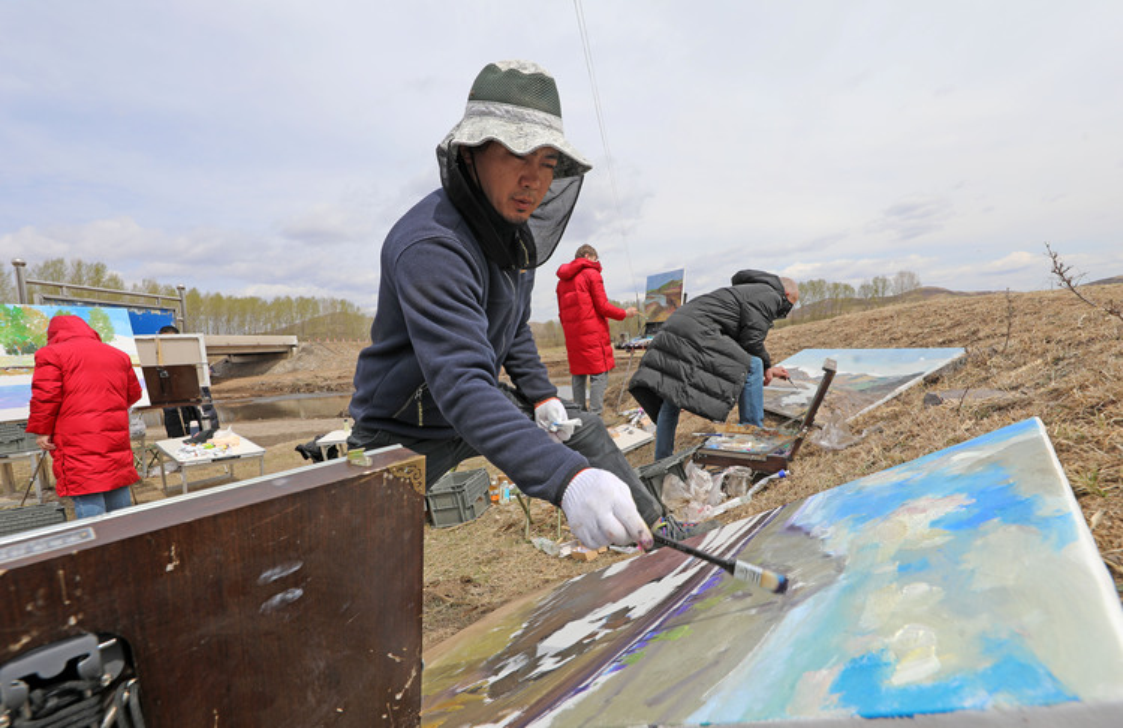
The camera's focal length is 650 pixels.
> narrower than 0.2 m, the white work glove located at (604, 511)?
yes
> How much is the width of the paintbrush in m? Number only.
0.024
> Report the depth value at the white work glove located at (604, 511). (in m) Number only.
1.095
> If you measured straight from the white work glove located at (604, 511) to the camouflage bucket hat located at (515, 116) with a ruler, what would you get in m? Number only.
0.782
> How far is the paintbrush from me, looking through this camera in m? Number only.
1.088
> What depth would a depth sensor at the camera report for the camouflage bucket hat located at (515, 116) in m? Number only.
1.282
